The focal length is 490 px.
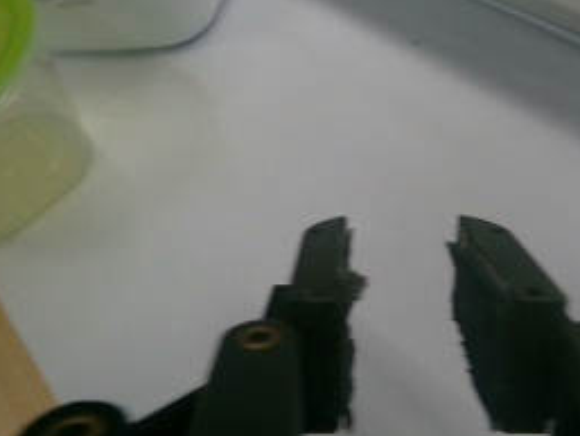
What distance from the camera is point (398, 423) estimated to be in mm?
139

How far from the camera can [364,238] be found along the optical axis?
175mm

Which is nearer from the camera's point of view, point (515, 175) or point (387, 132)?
point (515, 175)

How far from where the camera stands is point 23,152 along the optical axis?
0.21m

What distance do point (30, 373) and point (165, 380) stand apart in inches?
2.10

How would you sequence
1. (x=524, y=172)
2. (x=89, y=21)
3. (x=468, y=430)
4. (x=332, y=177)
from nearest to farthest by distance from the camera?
(x=468, y=430) → (x=524, y=172) → (x=332, y=177) → (x=89, y=21)

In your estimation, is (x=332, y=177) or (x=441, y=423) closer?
(x=441, y=423)

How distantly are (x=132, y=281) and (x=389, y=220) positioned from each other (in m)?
0.10

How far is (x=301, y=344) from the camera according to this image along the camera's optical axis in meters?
0.08

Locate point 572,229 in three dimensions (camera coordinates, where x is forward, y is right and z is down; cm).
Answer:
(15.6, 9.7, 0.4)

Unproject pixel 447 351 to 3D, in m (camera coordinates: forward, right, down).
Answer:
(0.146, 0.049, 0.041)

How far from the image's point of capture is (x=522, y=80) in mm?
197

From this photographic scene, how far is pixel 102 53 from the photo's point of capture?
0.27 meters

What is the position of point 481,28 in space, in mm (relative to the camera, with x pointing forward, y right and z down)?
(219, 89, -88)

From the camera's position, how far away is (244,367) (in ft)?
0.22

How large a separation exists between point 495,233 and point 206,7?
219mm

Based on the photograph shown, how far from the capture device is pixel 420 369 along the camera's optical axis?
0.478ft

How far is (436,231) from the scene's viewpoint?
0.17 metres

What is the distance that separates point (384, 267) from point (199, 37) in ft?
0.55

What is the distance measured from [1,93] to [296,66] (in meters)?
0.12

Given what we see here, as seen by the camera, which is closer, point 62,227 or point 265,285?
point 265,285

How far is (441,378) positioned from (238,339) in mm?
93

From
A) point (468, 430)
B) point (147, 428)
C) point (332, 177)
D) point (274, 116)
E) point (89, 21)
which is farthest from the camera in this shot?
point (89, 21)
